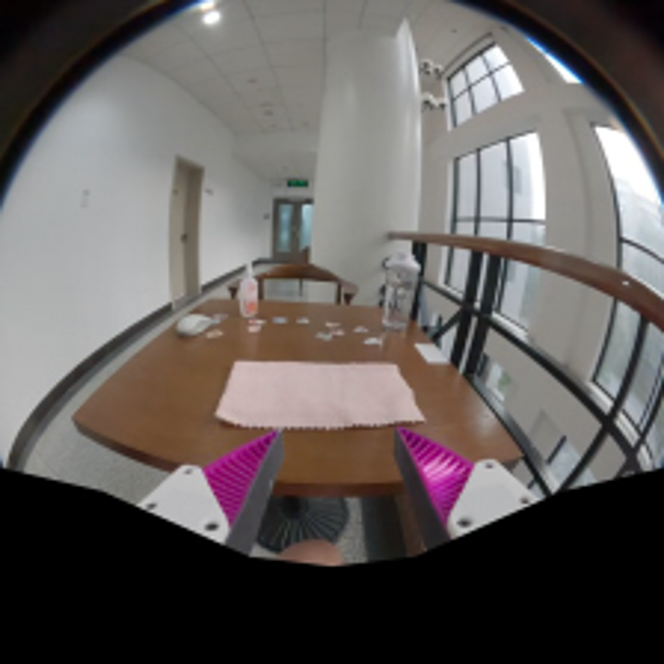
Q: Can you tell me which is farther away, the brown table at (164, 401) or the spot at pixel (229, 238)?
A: the spot at pixel (229, 238)
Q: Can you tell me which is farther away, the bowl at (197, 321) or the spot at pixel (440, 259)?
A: the spot at pixel (440, 259)
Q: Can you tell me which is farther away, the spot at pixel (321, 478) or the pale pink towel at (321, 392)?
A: the pale pink towel at (321, 392)
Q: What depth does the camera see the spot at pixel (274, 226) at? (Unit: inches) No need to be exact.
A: approx. 292 inches
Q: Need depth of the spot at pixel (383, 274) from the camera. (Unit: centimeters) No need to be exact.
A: approx. 179 centimeters
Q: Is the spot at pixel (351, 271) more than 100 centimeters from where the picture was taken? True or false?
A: true
